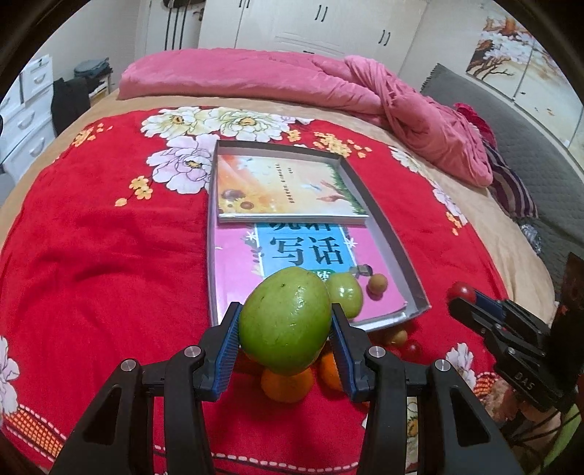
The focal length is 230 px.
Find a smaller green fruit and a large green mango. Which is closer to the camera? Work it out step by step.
Smaller green fruit: pixel (345, 294), depth ≈ 19.2 cm
Large green mango: pixel (287, 320), depth ≈ 9.0 cm
Compare the depths: 9.0 < 19.2
Closer: large green mango
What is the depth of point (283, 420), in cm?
15.0
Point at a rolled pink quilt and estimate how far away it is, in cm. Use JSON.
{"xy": [255, 78], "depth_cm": 53.1}
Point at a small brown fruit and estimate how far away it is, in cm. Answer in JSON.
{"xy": [376, 284], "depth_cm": 23.3}
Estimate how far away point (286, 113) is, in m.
0.532
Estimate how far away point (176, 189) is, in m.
0.256
